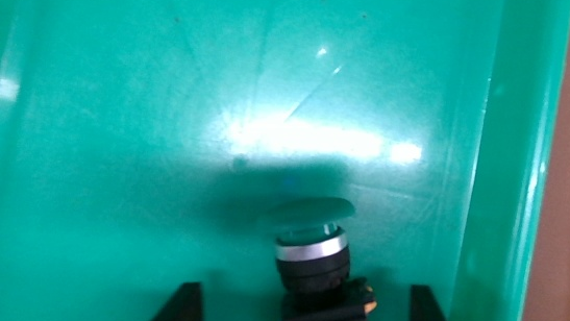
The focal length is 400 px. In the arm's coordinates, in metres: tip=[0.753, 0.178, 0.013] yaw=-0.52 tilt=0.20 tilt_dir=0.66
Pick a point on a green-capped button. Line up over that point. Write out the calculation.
Green-capped button: at (312, 261)
Where the gripper would land: (309, 299)
Offset right in the picture ≈ 0.001 m
Offset up in the picture ≈ 0.019 m
Picture right, in the arm's axes = (cos(yaw), sin(yaw)) = (cos(-0.52), sin(-0.52)) = (0.868, -0.497)
Picture up, in the arm's axes = (-sin(yaw), cos(yaw)) = (0.497, 0.868)
Move = offset right · picture right + offset up · picture up = 0.001 · (0.868, -0.497) + 0.019 · (0.497, 0.868) = (0.010, 0.016) m
Goal = tip + move = (0.753, 0.178) + (0.010, 0.016) = (0.763, 0.194) m
Length of the move = √(0.010² + 0.016²) = 0.019 m
Already lined up (within 0.02 m)? 0.019 < 0.02, so yes
